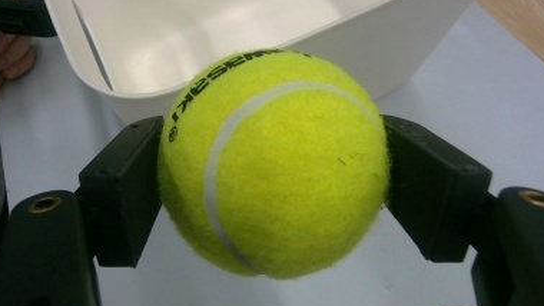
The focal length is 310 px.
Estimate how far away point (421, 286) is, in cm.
22.2
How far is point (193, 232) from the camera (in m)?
0.083
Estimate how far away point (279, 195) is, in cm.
7.1
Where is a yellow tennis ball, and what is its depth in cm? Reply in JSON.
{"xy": [274, 159], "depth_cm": 7.1}
